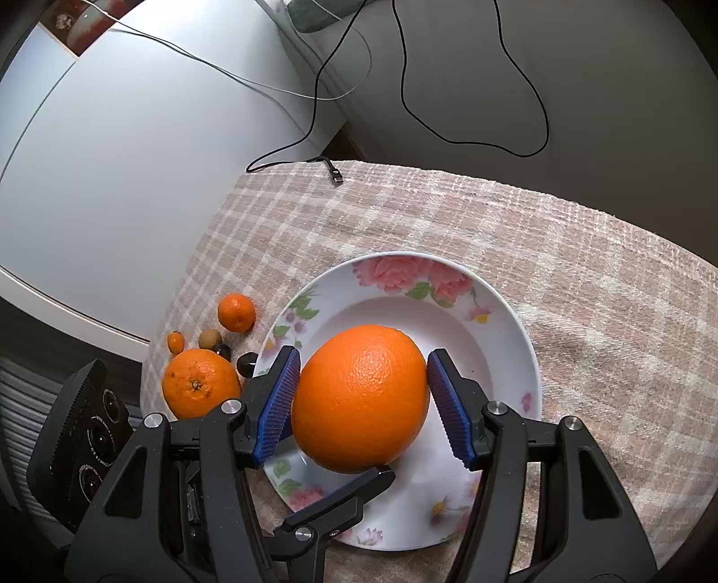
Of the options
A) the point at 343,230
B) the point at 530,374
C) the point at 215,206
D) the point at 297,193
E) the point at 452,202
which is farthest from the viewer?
the point at 215,206

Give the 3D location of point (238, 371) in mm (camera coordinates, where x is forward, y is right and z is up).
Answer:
(213, -104, -75)

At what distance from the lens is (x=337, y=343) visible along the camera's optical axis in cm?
12.8

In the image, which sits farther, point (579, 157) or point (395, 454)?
point (579, 157)

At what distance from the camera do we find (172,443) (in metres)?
0.060

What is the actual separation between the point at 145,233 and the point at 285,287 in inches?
11.58

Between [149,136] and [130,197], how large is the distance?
0.099 metres

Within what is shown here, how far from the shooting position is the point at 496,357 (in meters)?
0.125

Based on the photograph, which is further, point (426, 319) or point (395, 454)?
point (426, 319)

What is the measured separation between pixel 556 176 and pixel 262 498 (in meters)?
0.630

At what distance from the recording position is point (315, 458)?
0.109m

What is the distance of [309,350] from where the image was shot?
0.613 ft

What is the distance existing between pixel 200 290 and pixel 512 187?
0.368 metres

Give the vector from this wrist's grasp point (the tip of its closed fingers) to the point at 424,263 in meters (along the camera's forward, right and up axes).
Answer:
(0.027, 0.036, 0.048)

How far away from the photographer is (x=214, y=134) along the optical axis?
369 millimetres

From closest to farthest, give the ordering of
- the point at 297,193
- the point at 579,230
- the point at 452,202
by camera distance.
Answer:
1. the point at 579,230
2. the point at 452,202
3. the point at 297,193

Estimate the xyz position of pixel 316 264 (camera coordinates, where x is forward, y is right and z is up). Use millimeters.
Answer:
(241, -38, 17)

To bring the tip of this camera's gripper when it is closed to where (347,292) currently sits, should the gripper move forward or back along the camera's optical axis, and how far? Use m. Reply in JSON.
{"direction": "forward", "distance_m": 0.053}

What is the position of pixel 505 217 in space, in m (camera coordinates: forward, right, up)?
(0.177, 0.105, 0.048)

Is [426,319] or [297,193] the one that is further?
[297,193]

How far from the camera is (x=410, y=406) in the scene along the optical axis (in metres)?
0.111

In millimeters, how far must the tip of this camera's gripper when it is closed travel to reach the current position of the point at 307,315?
72

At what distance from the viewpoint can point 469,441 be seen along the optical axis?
6.8cm

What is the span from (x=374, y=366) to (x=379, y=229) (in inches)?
5.35

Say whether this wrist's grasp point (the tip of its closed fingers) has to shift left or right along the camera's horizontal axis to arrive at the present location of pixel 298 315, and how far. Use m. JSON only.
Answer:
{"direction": "left", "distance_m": 0.044}

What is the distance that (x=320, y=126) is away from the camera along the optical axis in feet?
1.724

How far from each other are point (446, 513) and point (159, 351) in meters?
0.415
